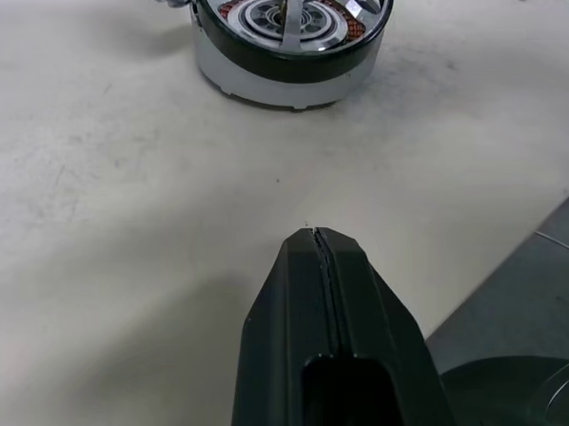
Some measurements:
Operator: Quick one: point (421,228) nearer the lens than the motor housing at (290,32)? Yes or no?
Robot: yes
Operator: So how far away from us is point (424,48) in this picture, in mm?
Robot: 209 mm
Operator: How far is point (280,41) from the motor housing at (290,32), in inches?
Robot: 0.3 in
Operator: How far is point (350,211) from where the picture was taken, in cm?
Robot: 13.9 cm
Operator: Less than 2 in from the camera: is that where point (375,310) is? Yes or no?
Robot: no
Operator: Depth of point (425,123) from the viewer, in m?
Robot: 0.173 m
